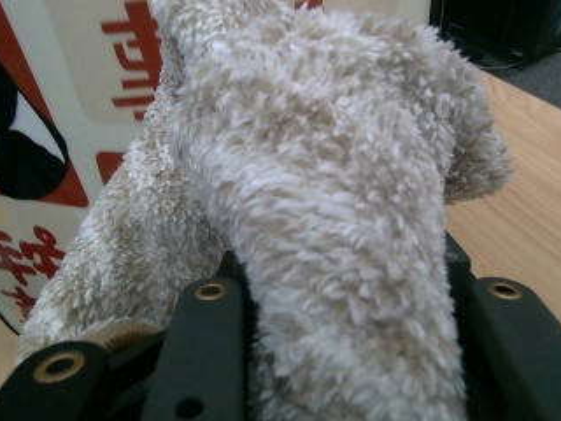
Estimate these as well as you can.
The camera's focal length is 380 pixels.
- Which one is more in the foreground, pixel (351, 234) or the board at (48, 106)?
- Pretty sure it's pixel (351, 234).
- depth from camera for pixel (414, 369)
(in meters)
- That's 0.059 m.
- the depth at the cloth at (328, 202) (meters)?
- About 0.069 m.
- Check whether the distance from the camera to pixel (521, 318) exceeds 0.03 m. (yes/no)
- Yes
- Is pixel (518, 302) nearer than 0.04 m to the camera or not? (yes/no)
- No
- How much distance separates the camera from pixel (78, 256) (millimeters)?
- Depth: 114 mm.
